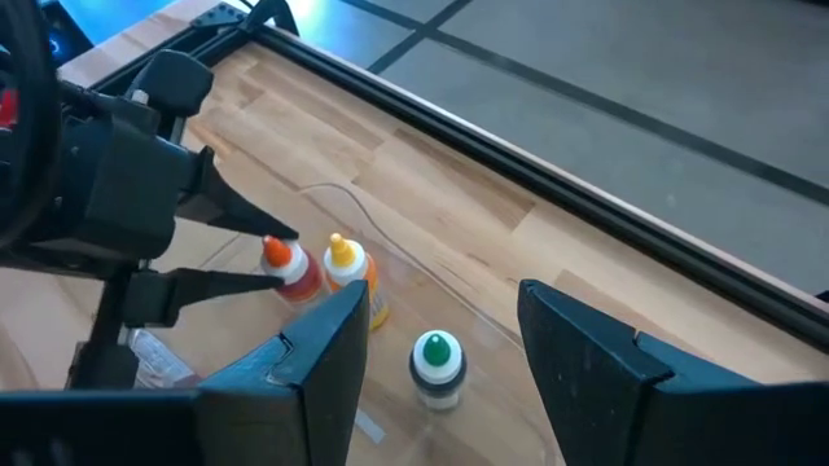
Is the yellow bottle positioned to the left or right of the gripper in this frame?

left

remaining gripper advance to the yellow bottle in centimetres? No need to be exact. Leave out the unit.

15

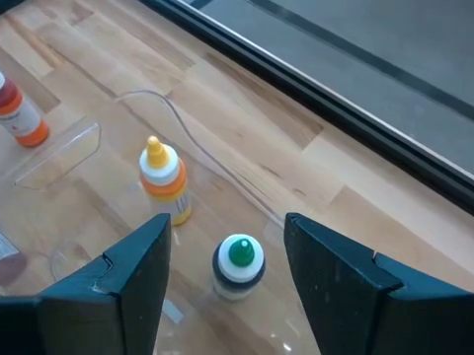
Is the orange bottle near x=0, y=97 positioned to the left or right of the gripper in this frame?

left

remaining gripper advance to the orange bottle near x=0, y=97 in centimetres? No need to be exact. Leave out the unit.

19

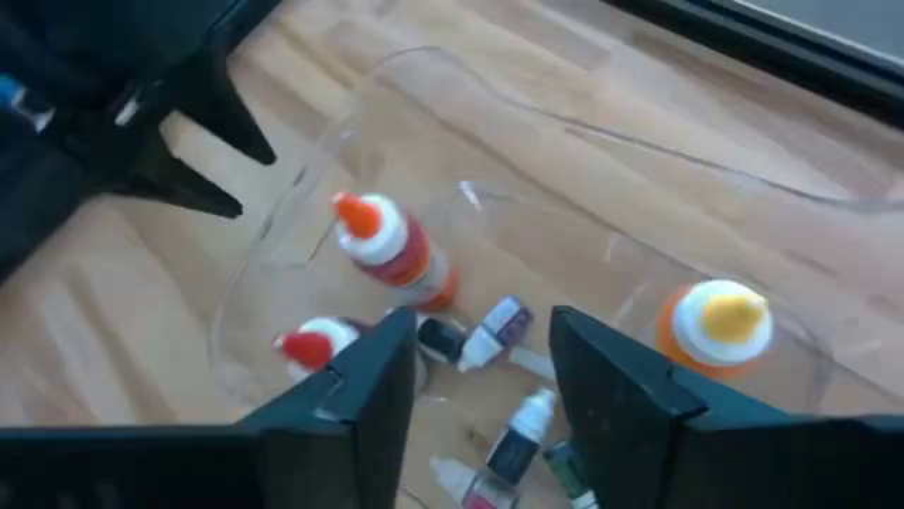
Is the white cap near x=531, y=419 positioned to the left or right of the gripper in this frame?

right

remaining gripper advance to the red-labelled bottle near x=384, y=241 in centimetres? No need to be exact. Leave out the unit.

9

